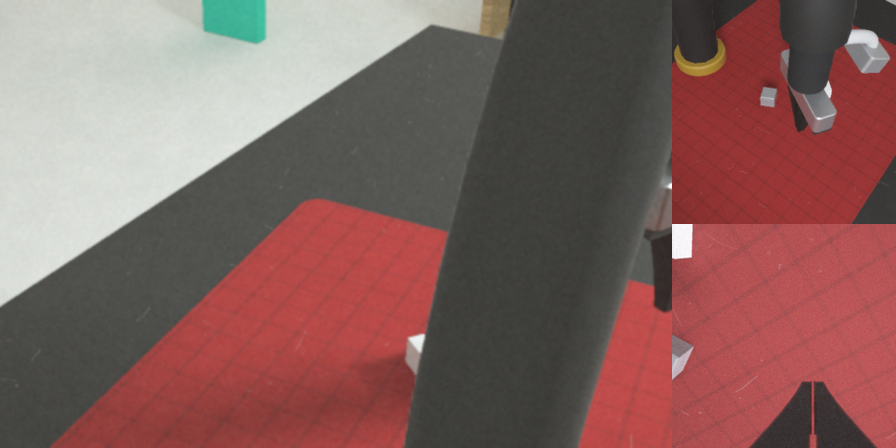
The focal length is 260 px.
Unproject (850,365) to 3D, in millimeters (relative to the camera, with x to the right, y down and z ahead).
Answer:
(48, 21, 184)

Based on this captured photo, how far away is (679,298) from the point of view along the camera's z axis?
7.30 inches

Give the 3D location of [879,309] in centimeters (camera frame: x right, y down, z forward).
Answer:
(6.3, -1.8, 16.8)

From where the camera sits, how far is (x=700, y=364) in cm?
20.1

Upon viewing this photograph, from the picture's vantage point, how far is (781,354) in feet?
0.62

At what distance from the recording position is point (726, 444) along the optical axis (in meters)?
0.22

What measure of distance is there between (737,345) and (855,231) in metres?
0.11

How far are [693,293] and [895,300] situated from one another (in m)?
0.14

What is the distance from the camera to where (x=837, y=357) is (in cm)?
18.4

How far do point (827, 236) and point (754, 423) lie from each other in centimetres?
15.1

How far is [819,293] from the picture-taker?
0.560 ft

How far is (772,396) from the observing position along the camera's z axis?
20.2cm

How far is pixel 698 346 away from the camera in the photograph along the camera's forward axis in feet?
0.64

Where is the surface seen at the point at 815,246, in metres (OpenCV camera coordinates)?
(0.020, -0.056, 0.161)

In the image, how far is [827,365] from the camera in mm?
187
